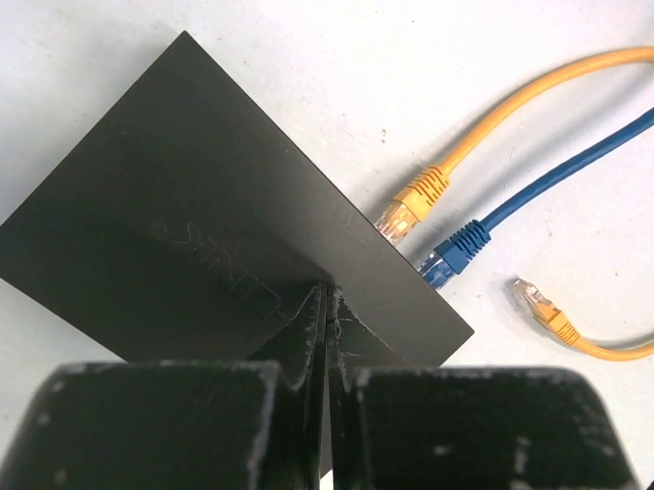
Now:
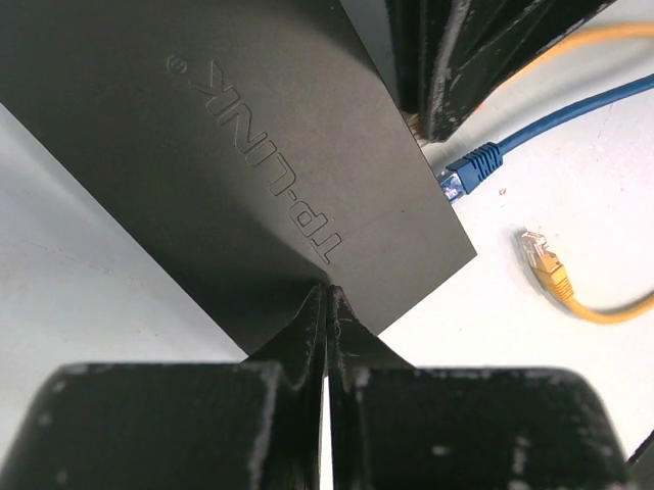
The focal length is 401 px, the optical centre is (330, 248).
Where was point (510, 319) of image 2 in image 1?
hidden
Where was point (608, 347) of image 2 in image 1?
hidden
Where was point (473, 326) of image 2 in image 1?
hidden
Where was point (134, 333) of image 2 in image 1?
hidden
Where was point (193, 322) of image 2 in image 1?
hidden
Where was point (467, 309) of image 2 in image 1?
hidden
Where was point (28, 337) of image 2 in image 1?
out of view
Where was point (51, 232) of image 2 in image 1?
out of view
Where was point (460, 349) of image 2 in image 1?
hidden
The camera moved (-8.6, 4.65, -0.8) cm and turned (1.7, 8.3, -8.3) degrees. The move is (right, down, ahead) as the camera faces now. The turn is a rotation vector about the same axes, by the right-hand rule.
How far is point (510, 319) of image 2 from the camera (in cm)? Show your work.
In image 1: hidden, so can't triangulate
Depth ≈ 22.6 cm
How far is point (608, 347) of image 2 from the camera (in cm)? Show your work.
In image 1: hidden, so can't triangulate
Depth ≈ 26.1 cm
